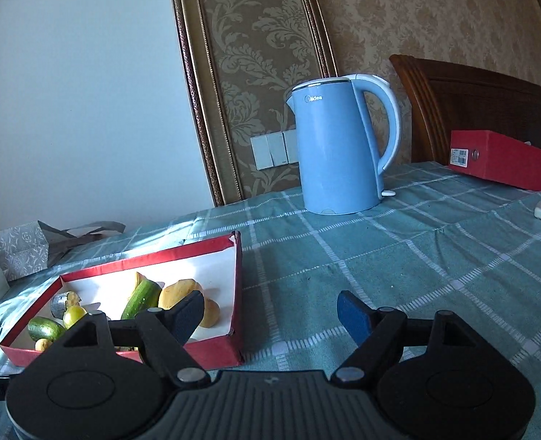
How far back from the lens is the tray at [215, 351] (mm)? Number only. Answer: 177
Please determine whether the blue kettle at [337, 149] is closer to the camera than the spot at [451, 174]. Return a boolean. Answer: true
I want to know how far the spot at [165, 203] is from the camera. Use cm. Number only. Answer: 74.9
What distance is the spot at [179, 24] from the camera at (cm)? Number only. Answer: 56.2
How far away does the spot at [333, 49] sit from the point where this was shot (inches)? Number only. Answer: 25.8
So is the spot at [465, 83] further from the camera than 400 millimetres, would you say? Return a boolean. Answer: true
